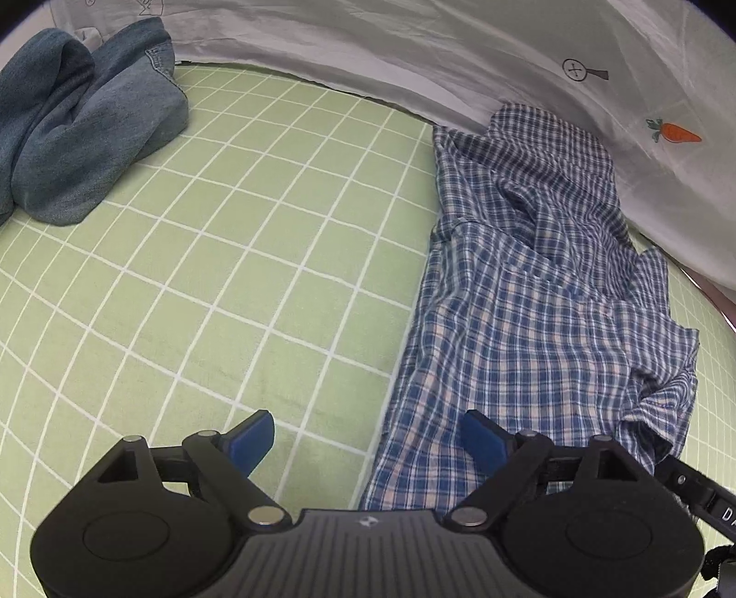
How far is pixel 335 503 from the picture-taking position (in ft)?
0.54

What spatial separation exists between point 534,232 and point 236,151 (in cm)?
24.9

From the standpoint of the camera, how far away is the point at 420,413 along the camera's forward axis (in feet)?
0.56

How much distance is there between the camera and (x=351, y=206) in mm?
240

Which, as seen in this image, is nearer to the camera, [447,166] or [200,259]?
[200,259]

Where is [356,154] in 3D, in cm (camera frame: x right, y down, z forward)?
(-0.9, -15.5, 26.5)

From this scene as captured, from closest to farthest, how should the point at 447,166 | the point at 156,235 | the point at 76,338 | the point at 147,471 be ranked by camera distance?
the point at 147,471 < the point at 76,338 < the point at 156,235 < the point at 447,166

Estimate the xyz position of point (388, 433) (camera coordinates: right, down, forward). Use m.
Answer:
(0.010, 0.049, 0.170)

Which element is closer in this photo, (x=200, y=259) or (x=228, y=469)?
(x=228, y=469)

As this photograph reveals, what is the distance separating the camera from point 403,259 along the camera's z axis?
0.755ft

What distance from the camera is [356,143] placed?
0.27 m

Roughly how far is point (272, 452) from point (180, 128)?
11.17 inches

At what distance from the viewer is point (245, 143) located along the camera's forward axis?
0.810 feet

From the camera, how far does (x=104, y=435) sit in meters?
0.15

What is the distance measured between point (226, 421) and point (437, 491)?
4.49 inches

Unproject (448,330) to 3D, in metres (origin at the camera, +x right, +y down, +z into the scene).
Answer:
(0.045, -0.003, 0.190)

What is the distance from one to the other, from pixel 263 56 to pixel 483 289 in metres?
0.37

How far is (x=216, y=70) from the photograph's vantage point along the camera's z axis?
0.965 feet

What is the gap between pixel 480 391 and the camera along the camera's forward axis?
0.18m

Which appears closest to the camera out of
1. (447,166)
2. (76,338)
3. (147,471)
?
(147,471)

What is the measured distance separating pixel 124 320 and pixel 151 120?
174mm

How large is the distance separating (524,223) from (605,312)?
95 mm

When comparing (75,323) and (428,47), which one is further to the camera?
(428,47)
